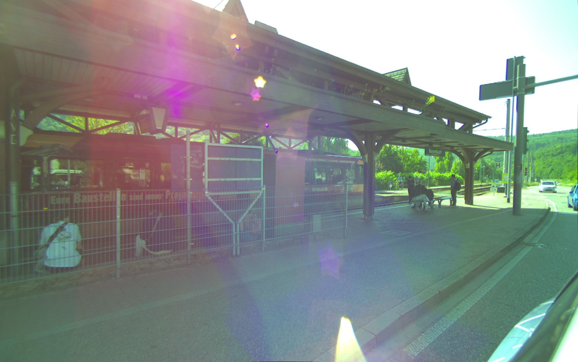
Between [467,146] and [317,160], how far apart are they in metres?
8.97

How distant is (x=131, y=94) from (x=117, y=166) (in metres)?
10.1

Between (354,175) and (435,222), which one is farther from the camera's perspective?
(354,175)

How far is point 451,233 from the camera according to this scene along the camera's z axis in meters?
7.84

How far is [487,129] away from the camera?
37.2 metres

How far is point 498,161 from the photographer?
26491 mm

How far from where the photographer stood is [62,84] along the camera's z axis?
5.45m

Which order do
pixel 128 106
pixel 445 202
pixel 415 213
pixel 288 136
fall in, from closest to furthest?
1. pixel 128 106
2. pixel 415 213
3. pixel 445 202
4. pixel 288 136

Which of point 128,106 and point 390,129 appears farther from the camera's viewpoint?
point 390,129

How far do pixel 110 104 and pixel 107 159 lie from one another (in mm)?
6430

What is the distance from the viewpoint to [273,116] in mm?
8456

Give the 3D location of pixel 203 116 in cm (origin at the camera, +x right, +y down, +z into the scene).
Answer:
(-226, -162, 831)

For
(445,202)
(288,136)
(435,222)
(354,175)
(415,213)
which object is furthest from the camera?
(288,136)

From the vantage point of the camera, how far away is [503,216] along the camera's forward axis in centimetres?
1161

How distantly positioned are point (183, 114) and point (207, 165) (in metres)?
3.49

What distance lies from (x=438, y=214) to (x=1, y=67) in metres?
13.4

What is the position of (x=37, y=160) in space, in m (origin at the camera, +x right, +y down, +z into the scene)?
(-9.01, -0.61, 10.89)

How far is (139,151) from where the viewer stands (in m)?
13.1

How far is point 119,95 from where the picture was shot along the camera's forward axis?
6.05 m

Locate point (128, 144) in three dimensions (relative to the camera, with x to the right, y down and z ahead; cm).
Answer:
(-674, -134, 1284)

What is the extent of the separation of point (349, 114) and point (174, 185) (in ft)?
14.8

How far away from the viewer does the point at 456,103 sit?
542 inches

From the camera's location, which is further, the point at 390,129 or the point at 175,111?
the point at 390,129
